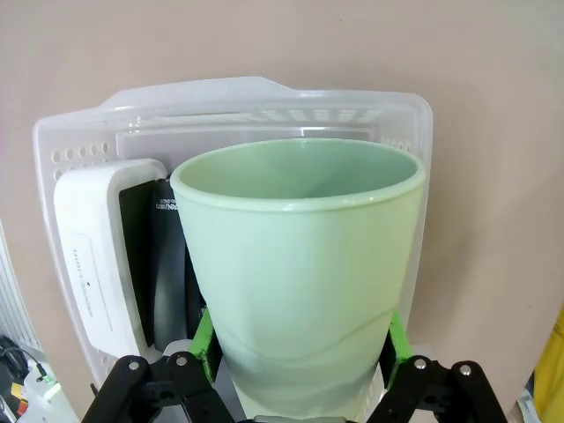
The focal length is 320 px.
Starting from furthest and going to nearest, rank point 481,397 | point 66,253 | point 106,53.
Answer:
point 106,53
point 66,253
point 481,397

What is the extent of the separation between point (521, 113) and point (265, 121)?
0.169 m

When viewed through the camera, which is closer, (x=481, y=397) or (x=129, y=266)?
(x=481, y=397)

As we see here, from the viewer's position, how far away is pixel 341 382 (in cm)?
9.8

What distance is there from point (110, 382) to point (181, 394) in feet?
0.077

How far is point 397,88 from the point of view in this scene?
173 millimetres

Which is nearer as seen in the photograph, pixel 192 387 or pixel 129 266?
pixel 192 387

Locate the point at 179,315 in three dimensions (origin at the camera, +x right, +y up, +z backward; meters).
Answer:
(-0.057, -0.055, -0.178)

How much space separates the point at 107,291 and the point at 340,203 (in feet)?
0.523

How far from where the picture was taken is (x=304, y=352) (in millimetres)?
88

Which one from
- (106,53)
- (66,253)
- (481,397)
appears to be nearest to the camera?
(481,397)

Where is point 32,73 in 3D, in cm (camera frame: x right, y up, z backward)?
(-26.0, 15.8, -24.3)

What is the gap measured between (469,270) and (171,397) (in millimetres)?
197

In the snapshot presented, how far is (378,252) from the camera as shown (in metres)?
0.075

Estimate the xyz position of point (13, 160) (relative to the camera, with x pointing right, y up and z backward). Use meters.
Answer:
(-0.313, 0.073, -0.285)

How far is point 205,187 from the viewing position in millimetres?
112

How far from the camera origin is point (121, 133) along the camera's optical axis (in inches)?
9.03

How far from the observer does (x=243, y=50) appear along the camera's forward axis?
191 millimetres

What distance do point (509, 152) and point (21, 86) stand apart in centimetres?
45.4

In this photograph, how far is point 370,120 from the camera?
18.0 centimetres

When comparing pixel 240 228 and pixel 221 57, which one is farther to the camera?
pixel 221 57

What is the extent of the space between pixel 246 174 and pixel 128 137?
156 mm

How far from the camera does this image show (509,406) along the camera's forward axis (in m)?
0.211
